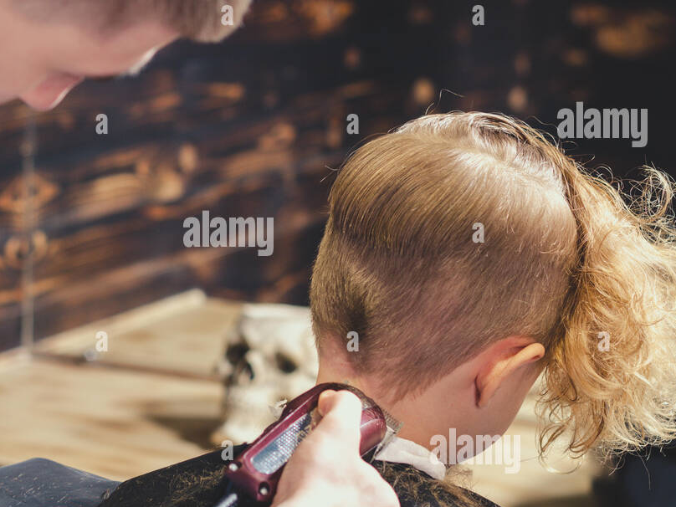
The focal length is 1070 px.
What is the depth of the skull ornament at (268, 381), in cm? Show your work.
Endpoints: (271, 304), (251, 441)
Actual size ≈ 20.9 cm
Size in the image = √((271 - 251)² + (441 - 304)²) = 138 px
Distance from the camera = focal length · actual size / size in the image = 1070 · 20.9 / 138 = 162.1 cm
